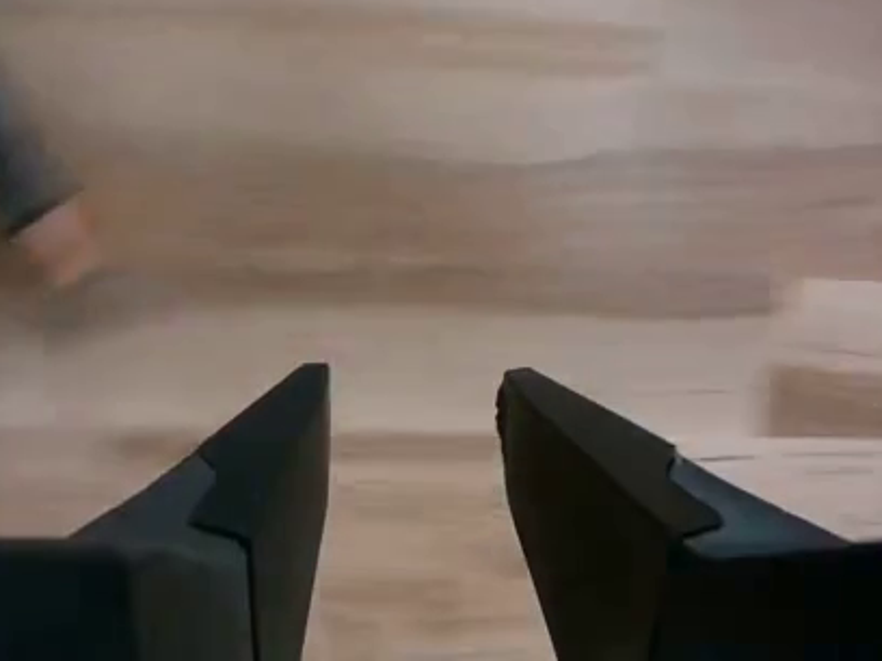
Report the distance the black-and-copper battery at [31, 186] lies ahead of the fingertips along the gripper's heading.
5.2 cm
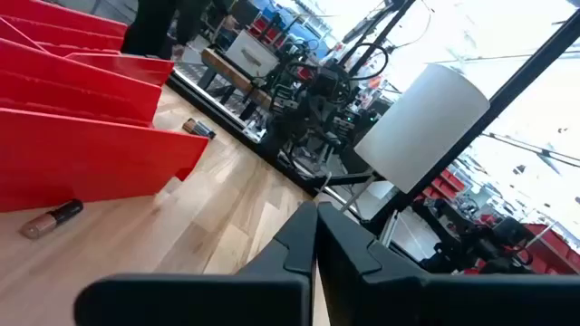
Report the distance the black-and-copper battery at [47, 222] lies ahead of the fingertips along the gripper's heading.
10.8 cm
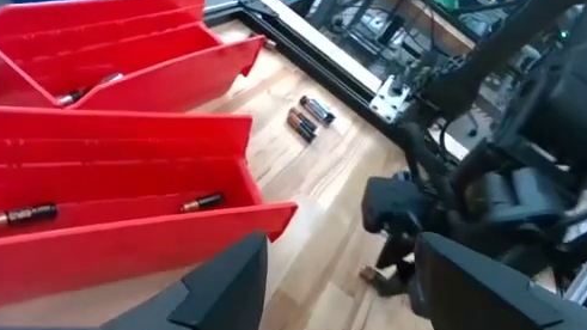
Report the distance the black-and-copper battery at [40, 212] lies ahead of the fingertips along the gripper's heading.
17.6 cm
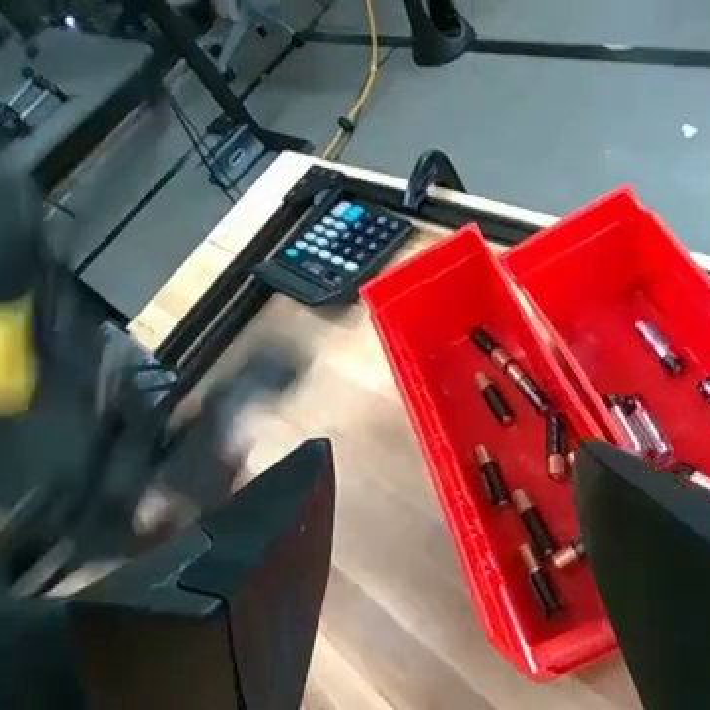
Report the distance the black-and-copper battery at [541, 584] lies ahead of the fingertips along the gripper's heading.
24.0 cm
